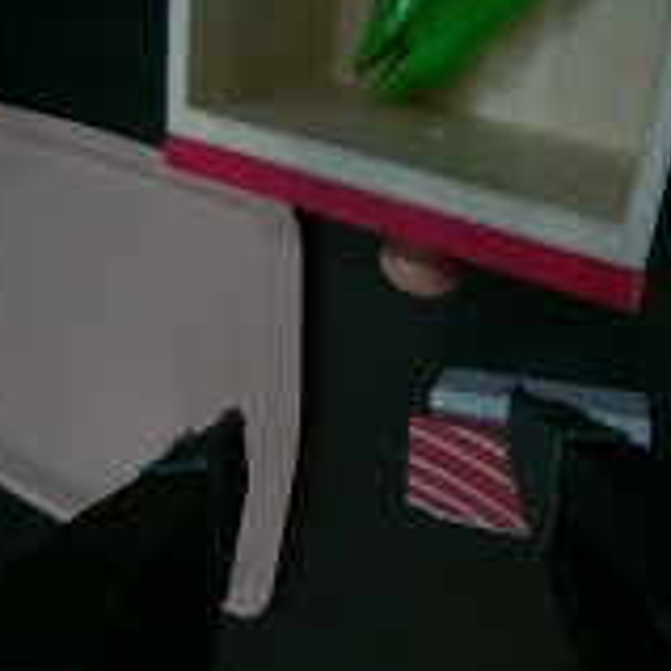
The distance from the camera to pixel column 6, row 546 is 370 mm.
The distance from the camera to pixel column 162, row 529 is 95 mm.
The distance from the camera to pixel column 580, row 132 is 199 mm.
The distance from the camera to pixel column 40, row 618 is 76 mm.
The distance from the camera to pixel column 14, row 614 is 77 mm.
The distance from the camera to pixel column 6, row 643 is 73 mm.
